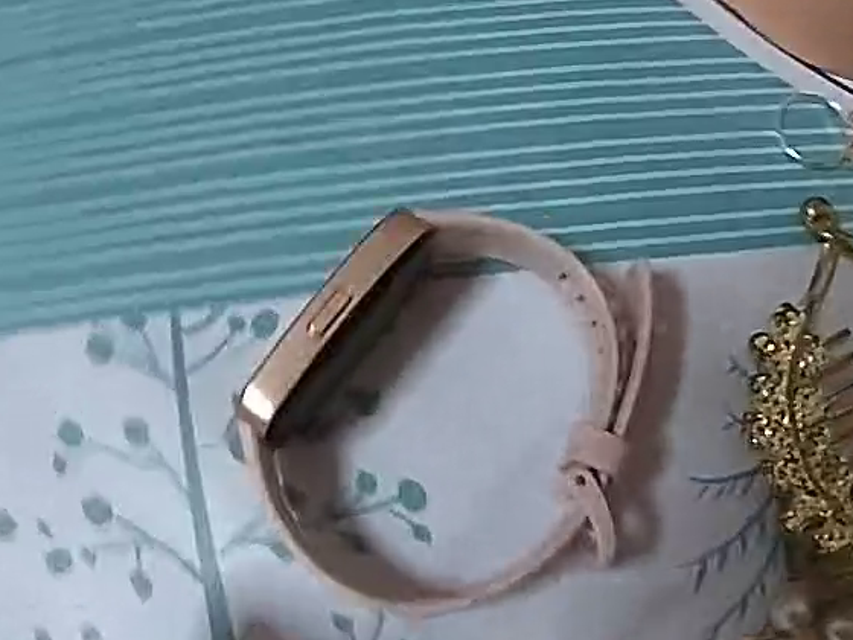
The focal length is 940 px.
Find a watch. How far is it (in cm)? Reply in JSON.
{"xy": [293, 386], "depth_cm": 14.2}
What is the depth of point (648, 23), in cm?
17.3
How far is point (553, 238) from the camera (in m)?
0.165
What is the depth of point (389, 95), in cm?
17.4
